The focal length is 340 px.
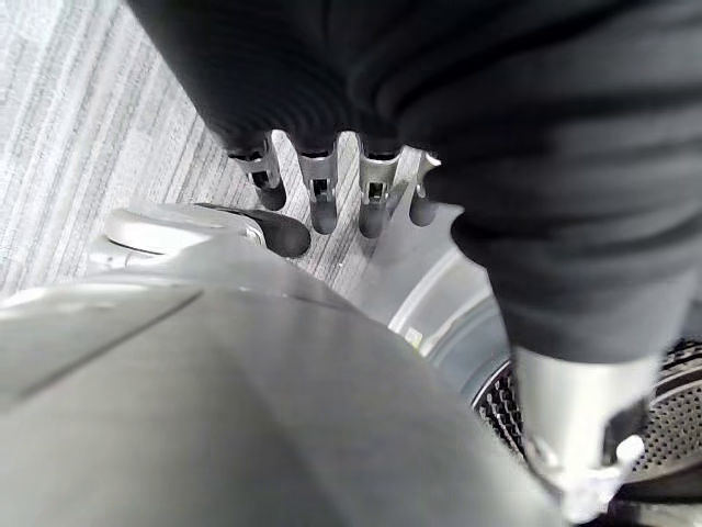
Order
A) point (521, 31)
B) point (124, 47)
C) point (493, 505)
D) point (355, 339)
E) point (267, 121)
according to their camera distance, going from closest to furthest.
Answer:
point (521, 31) < point (493, 505) < point (267, 121) < point (355, 339) < point (124, 47)

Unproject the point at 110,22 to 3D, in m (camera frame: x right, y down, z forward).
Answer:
(-0.337, -0.353, 0.458)

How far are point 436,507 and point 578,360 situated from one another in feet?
0.133

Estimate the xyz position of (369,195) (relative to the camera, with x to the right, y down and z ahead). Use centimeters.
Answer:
(0.5, -4.3, 16.9)

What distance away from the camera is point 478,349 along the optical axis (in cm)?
34.4

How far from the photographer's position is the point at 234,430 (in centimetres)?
7.1

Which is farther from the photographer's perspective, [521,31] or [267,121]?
[267,121]

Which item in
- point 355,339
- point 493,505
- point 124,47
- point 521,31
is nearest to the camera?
point 521,31

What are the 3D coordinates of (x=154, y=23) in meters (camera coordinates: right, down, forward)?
(-0.040, -0.051, 0.067)

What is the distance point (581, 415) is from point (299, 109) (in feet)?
0.317

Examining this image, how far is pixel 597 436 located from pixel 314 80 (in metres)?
0.101

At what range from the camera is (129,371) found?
0.080m

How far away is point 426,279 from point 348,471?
1.159 feet

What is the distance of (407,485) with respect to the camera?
6.8cm

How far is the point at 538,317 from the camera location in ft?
0.226

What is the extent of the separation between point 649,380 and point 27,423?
12.0cm

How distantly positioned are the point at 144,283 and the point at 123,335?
3.8 centimetres

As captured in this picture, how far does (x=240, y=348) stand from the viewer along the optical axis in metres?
0.097

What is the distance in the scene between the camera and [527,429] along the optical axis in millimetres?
88

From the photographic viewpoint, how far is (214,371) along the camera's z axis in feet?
0.281

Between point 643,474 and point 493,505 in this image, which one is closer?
point 493,505

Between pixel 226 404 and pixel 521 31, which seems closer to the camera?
pixel 521 31

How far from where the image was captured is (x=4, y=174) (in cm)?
47.8
